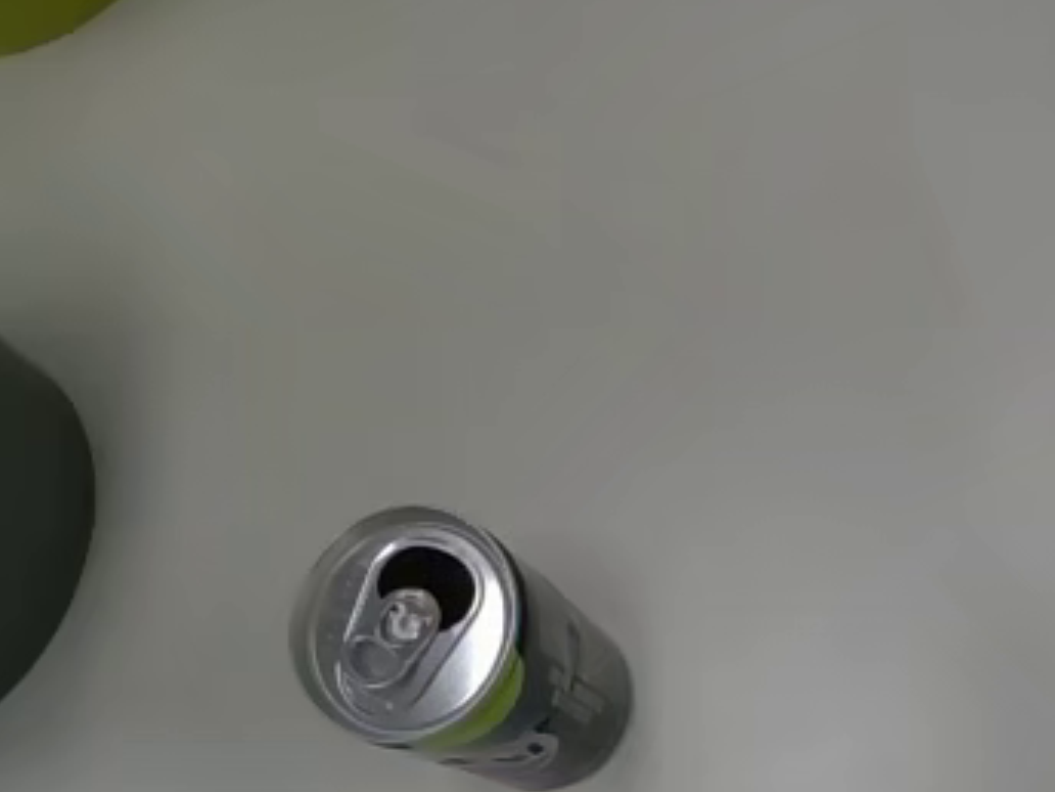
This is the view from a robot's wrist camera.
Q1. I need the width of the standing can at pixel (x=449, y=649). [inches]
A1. Close to 2 in.

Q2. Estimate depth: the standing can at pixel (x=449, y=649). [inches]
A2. About 10 in from the camera.

